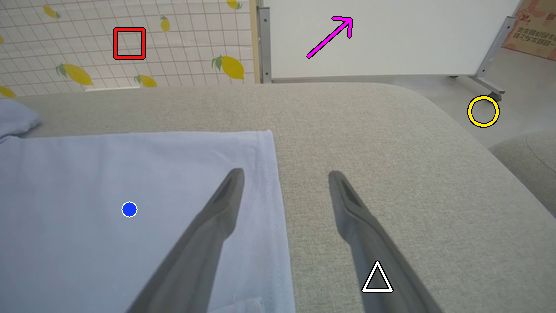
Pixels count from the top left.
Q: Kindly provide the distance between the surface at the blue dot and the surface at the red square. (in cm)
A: My estimate is 79.5 centimetres.
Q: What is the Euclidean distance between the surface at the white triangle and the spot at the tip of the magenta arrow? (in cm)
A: That's roughly 106.5 centimetres.
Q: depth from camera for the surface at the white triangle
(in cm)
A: 6.3 centimetres.
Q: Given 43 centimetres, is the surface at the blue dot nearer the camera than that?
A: Yes.
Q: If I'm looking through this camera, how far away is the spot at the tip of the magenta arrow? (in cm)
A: Around 88.7 centimetres.
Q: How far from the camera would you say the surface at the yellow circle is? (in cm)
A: I'd say 103.4 centimetres.
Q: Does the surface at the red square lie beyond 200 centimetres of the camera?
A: No.
